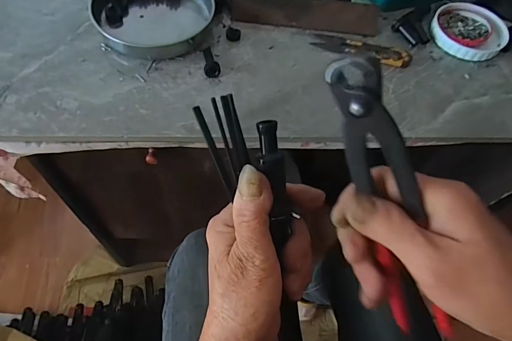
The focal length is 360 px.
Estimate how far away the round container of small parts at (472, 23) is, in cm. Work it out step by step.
Opposite edges: (430, 31), (509, 31)
True size: about 10.0 cm
Size in pixels = 509 - 430 = 79 px
Distance = focal length * true size / size in pixels = 360 * 10.0 / 79 = 45.6 cm
